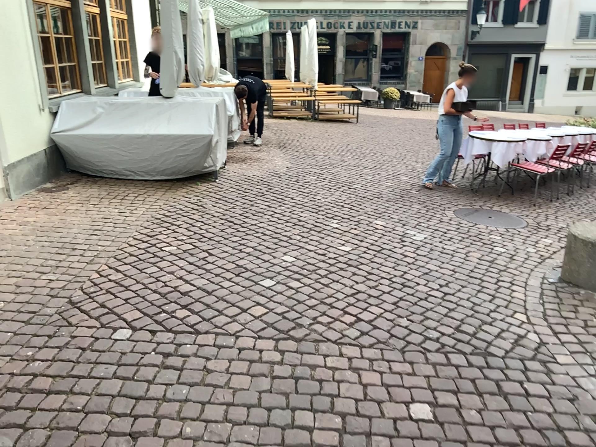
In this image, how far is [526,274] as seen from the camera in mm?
3877

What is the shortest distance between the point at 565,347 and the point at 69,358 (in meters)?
2.65

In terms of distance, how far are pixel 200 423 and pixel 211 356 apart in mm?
513

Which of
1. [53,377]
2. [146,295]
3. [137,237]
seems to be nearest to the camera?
[53,377]

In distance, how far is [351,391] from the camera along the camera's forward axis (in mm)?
2258

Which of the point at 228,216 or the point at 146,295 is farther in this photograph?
the point at 228,216

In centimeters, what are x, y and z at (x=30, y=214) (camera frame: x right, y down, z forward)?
(-243, -9, 459)

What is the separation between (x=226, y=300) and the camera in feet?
10.1

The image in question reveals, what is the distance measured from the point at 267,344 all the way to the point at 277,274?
929 mm

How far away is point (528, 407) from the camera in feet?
7.27

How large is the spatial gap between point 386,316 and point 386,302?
0.66 feet

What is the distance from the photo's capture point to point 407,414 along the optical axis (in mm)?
2113

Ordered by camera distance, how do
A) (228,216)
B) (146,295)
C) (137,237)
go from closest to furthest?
(146,295) → (137,237) → (228,216)

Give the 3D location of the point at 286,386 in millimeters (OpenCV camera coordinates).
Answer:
(-30, 742, 2266)

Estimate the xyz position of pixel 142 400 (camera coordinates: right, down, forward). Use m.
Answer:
(-0.64, 0.75, 2.11)

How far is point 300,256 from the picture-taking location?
12.7 feet

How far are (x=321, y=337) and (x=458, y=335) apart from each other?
80 cm

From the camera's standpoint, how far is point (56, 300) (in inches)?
118

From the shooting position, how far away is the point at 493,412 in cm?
218

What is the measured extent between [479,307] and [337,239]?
141 cm

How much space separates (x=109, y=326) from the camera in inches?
107
